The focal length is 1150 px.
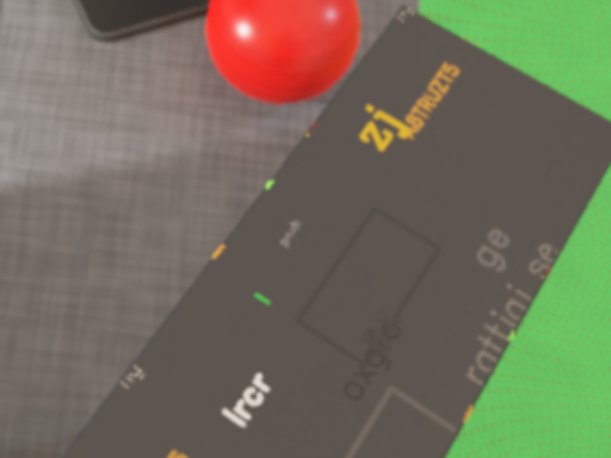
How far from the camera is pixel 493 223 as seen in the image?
0.24m

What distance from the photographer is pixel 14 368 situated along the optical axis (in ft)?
1.64

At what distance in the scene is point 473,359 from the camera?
0.750 ft

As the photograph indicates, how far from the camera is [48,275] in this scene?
0.52m

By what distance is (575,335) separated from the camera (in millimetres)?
1566

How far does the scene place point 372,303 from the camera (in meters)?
0.23

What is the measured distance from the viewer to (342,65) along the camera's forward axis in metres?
0.55

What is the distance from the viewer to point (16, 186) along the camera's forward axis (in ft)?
1.77
